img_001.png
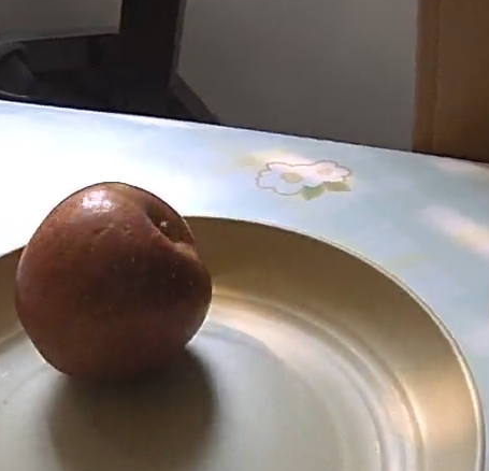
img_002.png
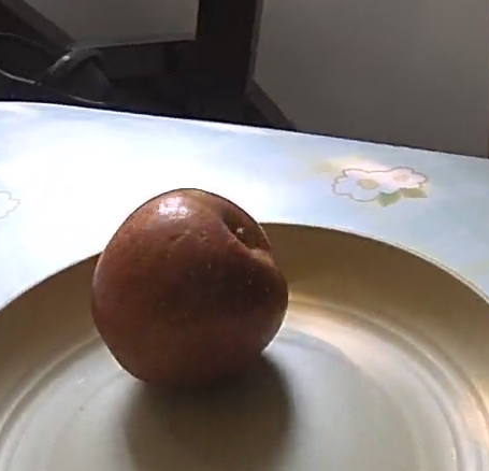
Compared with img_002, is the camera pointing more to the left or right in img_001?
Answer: right
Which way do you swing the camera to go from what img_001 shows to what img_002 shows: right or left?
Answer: left
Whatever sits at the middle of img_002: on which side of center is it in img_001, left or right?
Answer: left
